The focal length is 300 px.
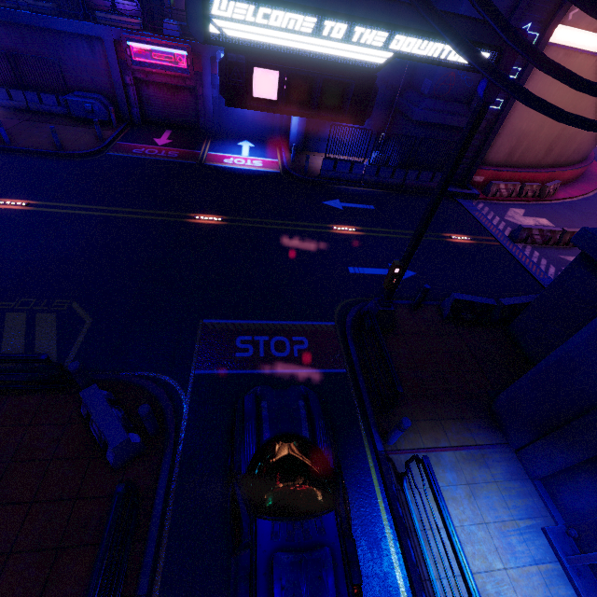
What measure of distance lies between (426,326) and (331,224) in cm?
683

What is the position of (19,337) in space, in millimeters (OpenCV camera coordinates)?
(-7283, 1009, 7781)

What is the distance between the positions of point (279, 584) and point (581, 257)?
10.3 m

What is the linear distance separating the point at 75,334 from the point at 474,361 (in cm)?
1159

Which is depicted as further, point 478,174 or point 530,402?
point 478,174

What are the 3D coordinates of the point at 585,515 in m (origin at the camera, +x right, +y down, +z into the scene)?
(5.71, 4.32, 5.94)

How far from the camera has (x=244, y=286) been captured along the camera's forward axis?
10383 millimetres

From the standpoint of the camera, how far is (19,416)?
629 centimetres

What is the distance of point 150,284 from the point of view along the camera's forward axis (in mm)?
9789

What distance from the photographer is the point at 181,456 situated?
638 centimetres

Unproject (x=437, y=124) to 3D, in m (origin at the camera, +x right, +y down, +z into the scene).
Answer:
(7.93, -9.96, 17.09)

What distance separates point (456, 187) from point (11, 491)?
24079mm

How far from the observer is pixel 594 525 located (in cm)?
571

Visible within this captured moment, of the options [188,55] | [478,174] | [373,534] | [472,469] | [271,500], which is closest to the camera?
[271,500]

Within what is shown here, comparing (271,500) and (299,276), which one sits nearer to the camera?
(271,500)

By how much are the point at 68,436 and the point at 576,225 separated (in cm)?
2667

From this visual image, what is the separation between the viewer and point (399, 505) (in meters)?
6.16

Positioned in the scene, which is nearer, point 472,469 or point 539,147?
point 472,469

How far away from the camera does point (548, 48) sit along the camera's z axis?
15922mm

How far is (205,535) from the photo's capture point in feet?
18.1

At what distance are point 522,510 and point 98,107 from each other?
2592 centimetres

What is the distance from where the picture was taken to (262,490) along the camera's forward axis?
4.79 m

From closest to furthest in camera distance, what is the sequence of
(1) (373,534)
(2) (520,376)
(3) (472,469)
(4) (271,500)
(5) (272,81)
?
(4) (271,500) → (5) (272,81) → (1) (373,534) → (3) (472,469) → (2) (520,376)
